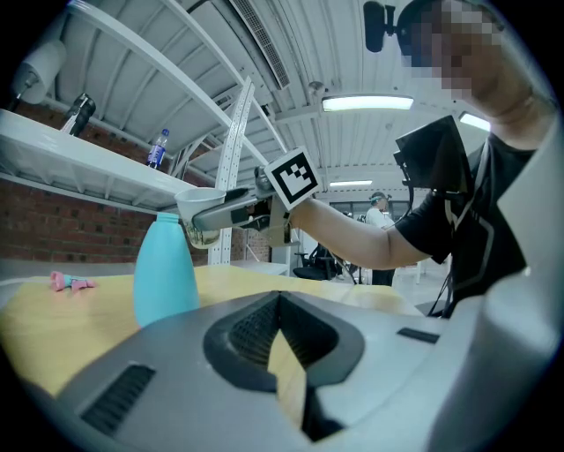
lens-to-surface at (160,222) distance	116mm.
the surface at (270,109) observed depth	1500mm.
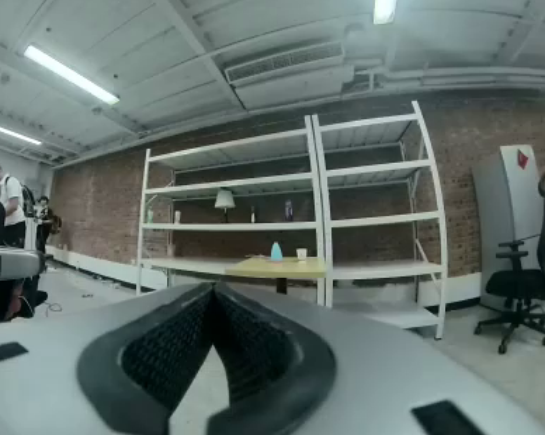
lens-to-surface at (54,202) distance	3586mm.
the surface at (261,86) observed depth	2085mm.
